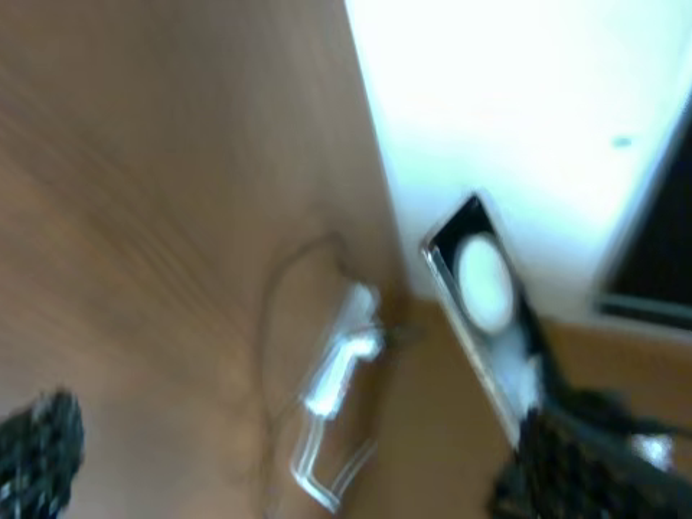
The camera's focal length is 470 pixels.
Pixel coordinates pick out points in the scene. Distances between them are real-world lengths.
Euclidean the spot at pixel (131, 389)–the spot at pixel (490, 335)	27.4 cm
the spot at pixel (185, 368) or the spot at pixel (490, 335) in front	the spot at pixel (490, 335)
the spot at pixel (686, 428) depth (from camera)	91.9 cm
